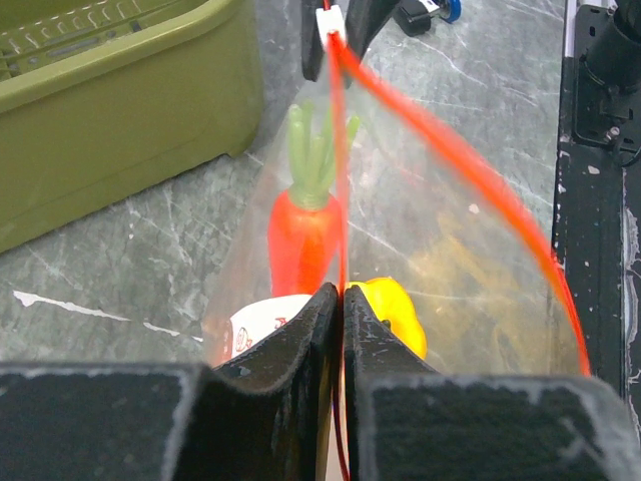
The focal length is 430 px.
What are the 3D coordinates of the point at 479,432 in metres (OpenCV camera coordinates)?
(0.012, 0.014, 0.030)

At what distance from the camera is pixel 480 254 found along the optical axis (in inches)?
14.39

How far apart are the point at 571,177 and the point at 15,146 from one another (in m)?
0.438

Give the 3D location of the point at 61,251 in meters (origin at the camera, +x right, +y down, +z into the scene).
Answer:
(-0.218, 0.009, 0.385)

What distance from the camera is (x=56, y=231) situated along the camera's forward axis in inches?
15.44

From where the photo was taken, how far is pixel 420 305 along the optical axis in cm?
35.0

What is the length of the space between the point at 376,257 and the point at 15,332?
0.960 feet

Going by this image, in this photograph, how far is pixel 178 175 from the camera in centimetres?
41.1

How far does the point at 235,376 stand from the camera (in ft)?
0.247

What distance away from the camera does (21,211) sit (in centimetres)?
33.1

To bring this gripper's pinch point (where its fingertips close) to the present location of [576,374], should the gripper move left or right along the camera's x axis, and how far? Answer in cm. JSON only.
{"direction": "right", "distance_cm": 19.4}

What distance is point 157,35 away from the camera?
252 millimetres

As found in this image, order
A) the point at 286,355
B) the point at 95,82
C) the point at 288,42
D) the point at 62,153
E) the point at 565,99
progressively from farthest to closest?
the point at 288,42
the point at 565,99
the point at 62,153
the point at 95,82
the point at 286,355

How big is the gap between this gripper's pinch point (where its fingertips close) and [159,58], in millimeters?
202

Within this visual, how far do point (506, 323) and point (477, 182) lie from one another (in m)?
0.133

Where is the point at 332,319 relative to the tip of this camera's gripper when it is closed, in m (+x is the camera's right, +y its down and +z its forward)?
(-0.004, 0.002, -0.036)

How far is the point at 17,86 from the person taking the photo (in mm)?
240

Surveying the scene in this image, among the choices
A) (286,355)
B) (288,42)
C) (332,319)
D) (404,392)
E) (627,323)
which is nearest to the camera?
(404,392)

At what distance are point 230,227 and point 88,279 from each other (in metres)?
0.122

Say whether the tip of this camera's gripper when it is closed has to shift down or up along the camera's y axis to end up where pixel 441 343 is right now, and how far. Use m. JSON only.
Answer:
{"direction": "down", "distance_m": 0.063}

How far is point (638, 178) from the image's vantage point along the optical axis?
15.13 inches

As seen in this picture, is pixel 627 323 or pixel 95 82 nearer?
pixel 95 82

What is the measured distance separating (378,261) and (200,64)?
20.0cm

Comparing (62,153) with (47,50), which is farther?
(47,50)

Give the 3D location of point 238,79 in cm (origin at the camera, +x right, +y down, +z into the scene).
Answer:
(-6.0, -12.1, 33.1)

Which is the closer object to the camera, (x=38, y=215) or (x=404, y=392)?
(x=404, y=392)

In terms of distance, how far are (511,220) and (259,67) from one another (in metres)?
0.256
